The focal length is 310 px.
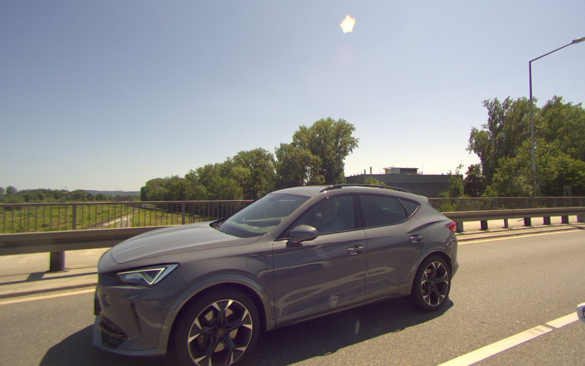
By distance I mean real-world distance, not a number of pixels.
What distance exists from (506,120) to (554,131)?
10127mm

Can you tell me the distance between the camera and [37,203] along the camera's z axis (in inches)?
275

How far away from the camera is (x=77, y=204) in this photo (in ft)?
24.0

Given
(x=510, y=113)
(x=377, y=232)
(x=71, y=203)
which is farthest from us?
(x=510, y=113)

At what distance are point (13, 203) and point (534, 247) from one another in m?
12.3

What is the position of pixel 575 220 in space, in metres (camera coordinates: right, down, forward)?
(12.02, 1.55, 12.79)

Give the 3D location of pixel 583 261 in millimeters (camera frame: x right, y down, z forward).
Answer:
(6081, 1571, 6273)

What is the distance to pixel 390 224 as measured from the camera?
344cm

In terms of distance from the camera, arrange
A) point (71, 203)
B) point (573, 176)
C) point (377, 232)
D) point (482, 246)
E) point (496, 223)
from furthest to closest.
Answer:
point (573, 176) > point (496, 223) > point (482, 246) > point (71, 203) > point (377, 232)

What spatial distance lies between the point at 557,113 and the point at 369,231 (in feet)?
295

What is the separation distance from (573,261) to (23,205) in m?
11.9

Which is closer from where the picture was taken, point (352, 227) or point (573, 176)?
point (352, 227)

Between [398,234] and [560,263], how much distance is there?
493 cm

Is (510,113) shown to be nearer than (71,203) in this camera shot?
No

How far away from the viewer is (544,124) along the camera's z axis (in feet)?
222

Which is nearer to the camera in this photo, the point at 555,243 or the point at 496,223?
the point at 555,243

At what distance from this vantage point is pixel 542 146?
5939cm

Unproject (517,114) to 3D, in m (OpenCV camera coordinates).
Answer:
(55.89, -16.37, 75.08)

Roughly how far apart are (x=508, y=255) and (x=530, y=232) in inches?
190

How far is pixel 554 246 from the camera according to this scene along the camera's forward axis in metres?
7.79

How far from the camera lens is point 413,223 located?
3696mm

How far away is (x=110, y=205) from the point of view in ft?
24.8

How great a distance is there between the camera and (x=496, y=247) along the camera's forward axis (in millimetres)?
7692
